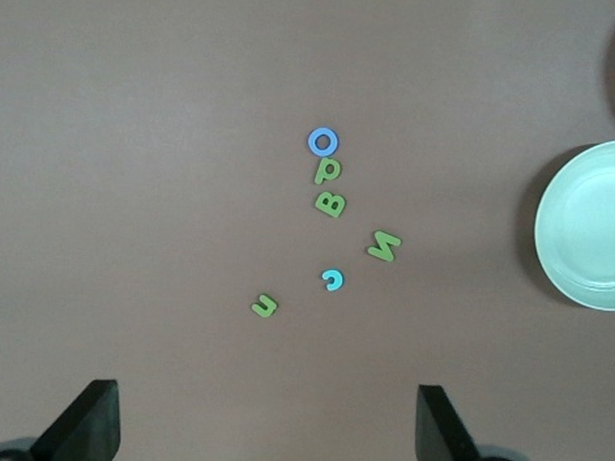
**940 mm: is the surface at (188, 222) farther than that from the camera? Reply YES or NO.**
NO.

**How far does the surface at (594, 52) lie from the point of view of this shot? (Unit: millimeters) Just the number.**
574

**Give me the depth of the surface at (505, 170). (Unit: millimeters) Just the number.**
595

**What distance is the surface at (418, 55) from the camera at? (Unit: millimeters) Just the number.**
574

**Please tell me the depth of the surface at (381, 238) as seen from the camera. (Unit: millimeters) Just the number.**
604

**how far is the surface at (594, 52) from the surface at (381, 238) in real life
(Unit: millimeters) Just the number.**
322

**Tell me how far into the scene the surface at (39, 432) sits, measured from the camera. (Unit: millimeters) Just the number.**
646

**Compute the depth of the surface at (430, 174) in camera coordinates. (Unit: millimeters) Just the number.**
595

